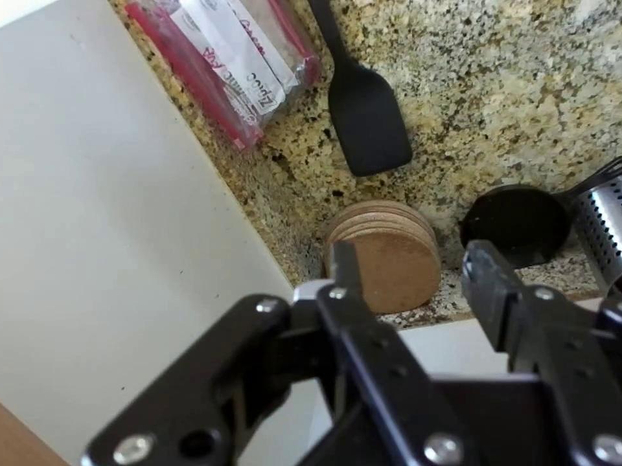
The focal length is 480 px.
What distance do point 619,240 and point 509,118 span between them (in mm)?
210

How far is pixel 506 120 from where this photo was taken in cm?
64.3

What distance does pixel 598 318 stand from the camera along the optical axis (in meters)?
0.12

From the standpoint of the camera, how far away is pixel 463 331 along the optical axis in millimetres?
736

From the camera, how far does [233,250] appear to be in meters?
0.64

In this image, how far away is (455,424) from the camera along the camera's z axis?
73 mm

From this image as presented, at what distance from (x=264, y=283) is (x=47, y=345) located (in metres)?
0.35

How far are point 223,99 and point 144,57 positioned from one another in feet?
0.33

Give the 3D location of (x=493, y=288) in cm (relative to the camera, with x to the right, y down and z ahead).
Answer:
(5.4, 1.6, 13.9)

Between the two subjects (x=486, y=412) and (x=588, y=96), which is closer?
(x=486, y=412)

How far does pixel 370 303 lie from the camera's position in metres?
0.79

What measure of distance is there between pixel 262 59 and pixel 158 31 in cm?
11.9

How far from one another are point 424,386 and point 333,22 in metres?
0.58

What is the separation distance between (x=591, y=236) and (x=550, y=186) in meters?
0.10

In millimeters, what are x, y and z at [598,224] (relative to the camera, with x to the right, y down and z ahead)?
(384, -12, 622)

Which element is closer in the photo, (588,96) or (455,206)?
(588,96)

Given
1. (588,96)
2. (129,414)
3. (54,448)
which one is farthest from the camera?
(588,96)

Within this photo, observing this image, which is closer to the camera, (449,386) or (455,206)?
(449,386)

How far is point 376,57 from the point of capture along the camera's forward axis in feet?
2.02

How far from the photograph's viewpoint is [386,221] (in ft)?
2.32

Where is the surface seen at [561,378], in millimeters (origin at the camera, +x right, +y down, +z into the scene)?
(46, 27, 85)

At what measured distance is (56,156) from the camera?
1.381 feet

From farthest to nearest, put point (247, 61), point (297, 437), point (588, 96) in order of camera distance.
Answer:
point (297, 437) → point (588, 96) → point (247, 61)
